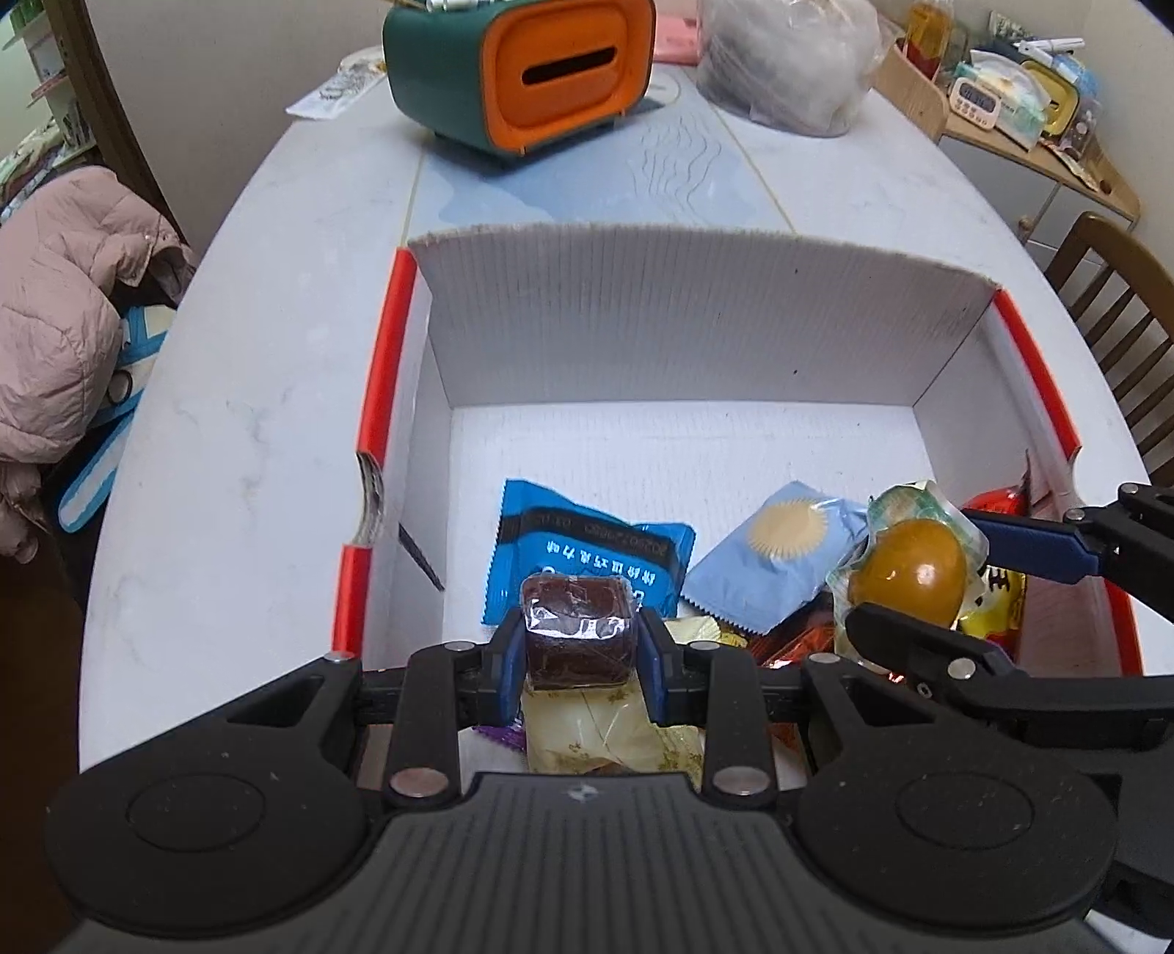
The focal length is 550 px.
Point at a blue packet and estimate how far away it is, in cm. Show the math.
Pixel: (544, 531)
Edges: (494, 550), (680, 584)
Size in the image = √((680 − 494)² + (584 − 550)²) = 189 px
Real size ≈ 7.7 cm
Distance from the camera = focal length × real size / size in the image = 550 × 7.7 / 189 = 22.4 cm
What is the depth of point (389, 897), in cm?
3.9
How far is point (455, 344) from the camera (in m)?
0.236
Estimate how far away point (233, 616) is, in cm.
22.6
